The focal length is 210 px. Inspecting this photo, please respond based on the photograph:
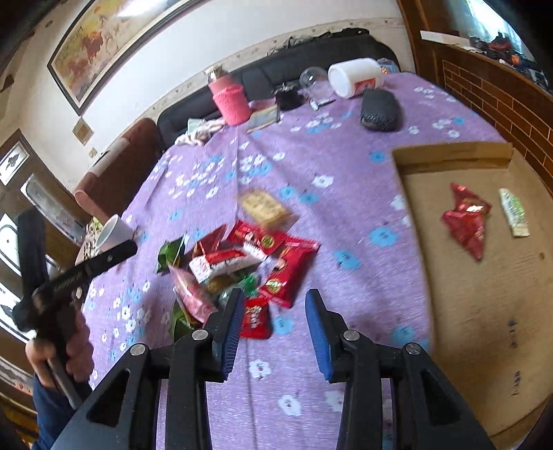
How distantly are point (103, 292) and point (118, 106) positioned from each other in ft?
6.74

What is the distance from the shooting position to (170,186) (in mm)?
466

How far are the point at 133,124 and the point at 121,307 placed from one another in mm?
2075

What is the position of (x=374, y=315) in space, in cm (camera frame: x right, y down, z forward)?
(8.2, 6.1, 15.0)

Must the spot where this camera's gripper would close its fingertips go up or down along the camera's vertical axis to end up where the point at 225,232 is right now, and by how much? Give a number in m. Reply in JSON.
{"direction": "up", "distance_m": 0.044}

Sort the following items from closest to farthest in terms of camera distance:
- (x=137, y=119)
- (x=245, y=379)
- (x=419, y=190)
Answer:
1. (x=245, y=379)
2. (x=419, y=190)
3. (x=137, y=119)

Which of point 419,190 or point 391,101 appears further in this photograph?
point 391,101

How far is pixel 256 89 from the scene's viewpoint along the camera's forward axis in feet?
3.79

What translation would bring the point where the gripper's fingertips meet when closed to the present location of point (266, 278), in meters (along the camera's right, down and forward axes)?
(-0.007, 0.003, 0.083)

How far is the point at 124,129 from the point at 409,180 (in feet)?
7.83

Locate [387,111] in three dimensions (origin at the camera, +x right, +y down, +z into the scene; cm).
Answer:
(17.8, -19.8, 25.2)

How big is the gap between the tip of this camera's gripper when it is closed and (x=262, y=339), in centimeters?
7.2

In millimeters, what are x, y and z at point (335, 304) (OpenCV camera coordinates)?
(53, 56, 170)

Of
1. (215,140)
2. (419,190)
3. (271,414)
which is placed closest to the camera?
(271,414)

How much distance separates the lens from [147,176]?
1.40 metres

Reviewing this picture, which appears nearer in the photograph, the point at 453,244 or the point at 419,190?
the point at 453,244

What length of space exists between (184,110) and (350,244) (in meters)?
1.69

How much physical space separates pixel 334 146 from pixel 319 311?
272 mm

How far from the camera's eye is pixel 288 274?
18.6 centimetres

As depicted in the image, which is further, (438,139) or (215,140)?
(215,140)

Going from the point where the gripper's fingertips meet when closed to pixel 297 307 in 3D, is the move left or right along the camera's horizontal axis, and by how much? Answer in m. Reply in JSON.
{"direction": "right", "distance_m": 0.021}

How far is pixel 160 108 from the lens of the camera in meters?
1.45

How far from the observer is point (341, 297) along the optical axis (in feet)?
0.56

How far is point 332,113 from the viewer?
0.36 metres

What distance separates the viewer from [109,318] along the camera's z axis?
0.28 metres

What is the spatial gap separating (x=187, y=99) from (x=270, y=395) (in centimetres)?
181.3

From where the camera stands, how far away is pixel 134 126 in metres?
1.38
